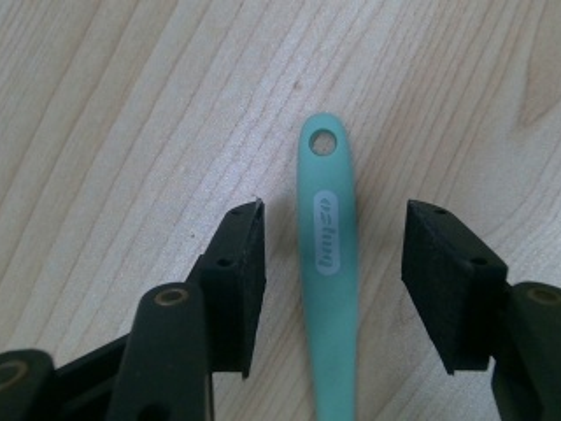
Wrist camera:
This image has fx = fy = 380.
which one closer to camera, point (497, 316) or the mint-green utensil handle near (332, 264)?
point (497, 316)
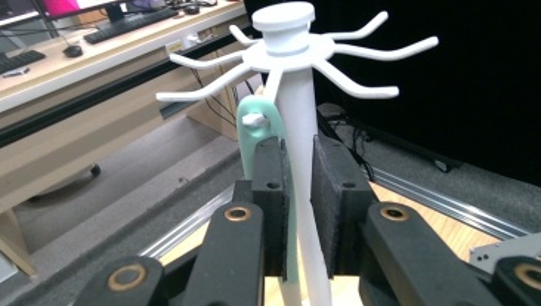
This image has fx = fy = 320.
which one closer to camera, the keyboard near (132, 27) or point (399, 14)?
point (399, 14)
